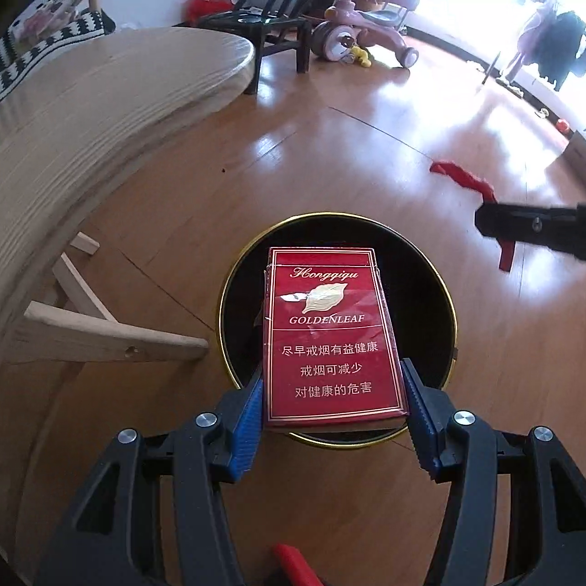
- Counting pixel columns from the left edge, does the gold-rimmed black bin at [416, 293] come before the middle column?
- No
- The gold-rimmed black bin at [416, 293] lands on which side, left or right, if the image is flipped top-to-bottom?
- Right
